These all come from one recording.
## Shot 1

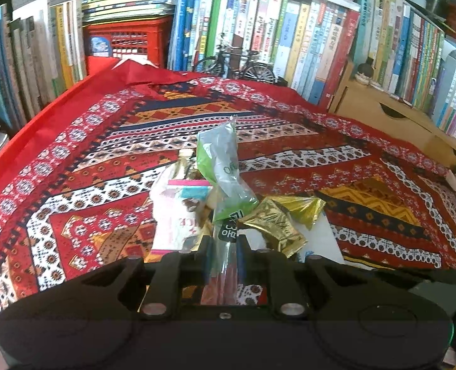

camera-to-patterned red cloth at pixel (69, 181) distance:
0.267 m.
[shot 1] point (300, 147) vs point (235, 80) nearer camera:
Point (300, 147).
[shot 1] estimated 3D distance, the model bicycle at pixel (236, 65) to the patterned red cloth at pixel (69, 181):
0.384 m.
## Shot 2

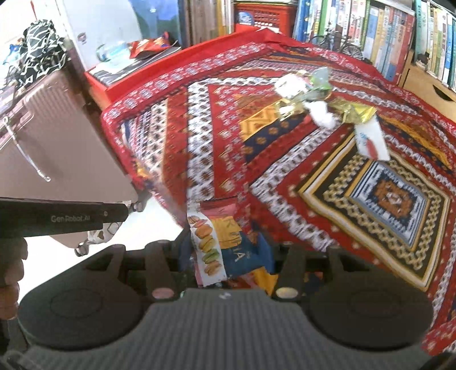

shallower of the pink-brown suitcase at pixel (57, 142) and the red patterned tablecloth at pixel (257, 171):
The red patterned tablecloth.
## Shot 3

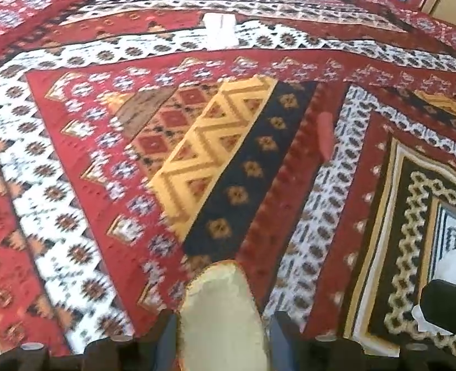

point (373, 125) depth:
0.334 m.
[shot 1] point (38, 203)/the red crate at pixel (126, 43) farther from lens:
The red crate at pixel (126, 43).
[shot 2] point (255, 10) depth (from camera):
0.545 m.
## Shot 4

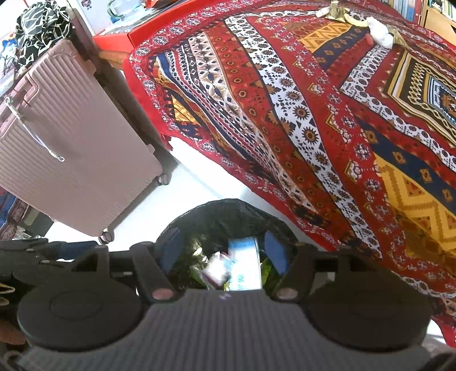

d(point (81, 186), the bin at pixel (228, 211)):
0.582 m.
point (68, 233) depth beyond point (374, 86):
0.813 m.
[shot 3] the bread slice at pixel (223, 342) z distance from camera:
0.146 m.
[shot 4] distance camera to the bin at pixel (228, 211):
0.455 m.
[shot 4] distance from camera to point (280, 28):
0.274 m.
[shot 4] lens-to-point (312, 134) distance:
0.177 m.
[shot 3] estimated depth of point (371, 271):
0.251 m.
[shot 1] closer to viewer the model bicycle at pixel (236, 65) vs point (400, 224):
Point (400, 224).
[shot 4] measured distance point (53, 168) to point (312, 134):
0.739 m.
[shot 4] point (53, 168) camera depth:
0.532 m.
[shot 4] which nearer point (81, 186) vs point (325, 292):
Point (325, 292).
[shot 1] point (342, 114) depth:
0.437 m.
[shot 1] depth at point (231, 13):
0.375 m.
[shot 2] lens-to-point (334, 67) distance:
0.457 m.
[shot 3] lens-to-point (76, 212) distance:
0.236 m.
